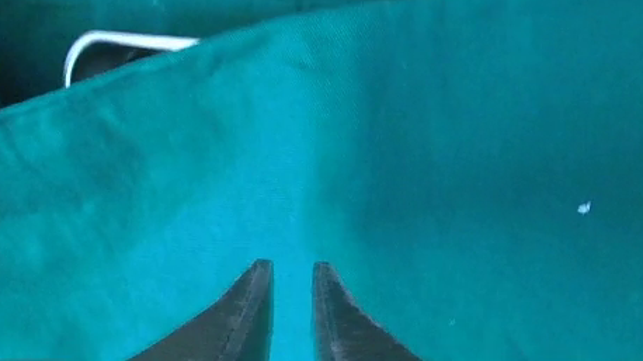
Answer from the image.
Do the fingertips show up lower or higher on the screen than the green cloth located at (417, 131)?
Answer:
lower
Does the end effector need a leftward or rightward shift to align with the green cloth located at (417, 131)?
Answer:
right
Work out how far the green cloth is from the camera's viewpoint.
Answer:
approx. 189 mm
